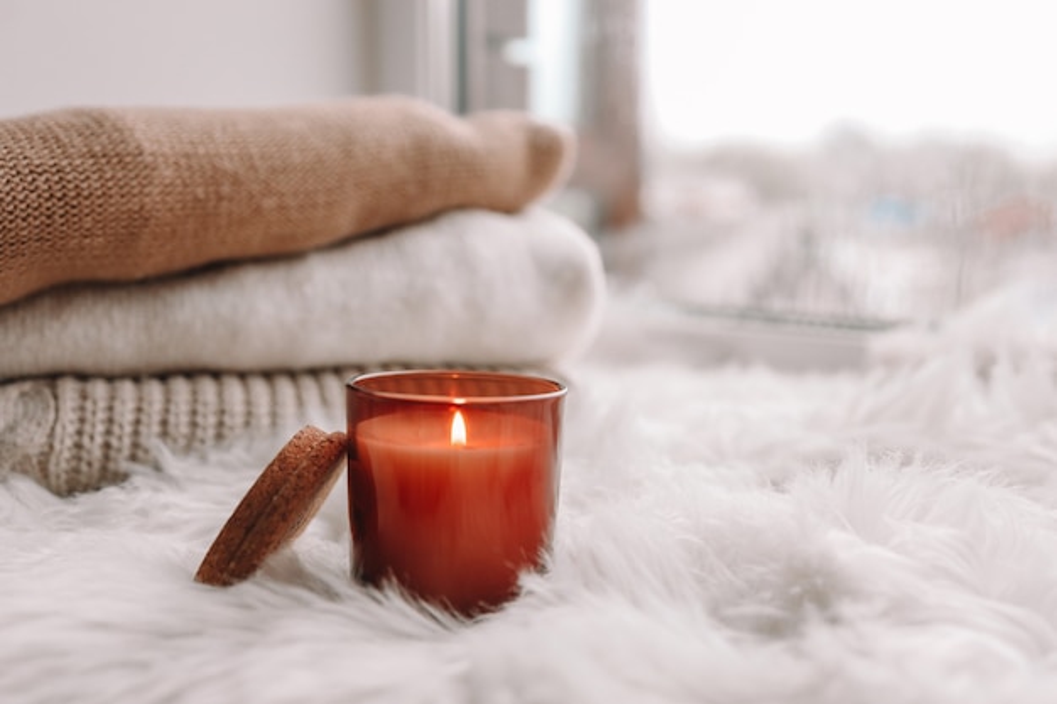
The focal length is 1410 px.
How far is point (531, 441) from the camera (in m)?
0.522
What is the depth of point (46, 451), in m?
0.649
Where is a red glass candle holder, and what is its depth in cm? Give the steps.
Position in the image: (453, 481)
Opposite edges: (443, 605), (461, 372)
Span in the image = sqrt((461 - 443)^2 + (605 - 372)^2) = 234 px
Real span: about 8.6 cm
Distance = focal length * real span / span in the image = 1410 * 8.6 / 234 = 51.8 cm
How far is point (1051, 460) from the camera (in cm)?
65.8
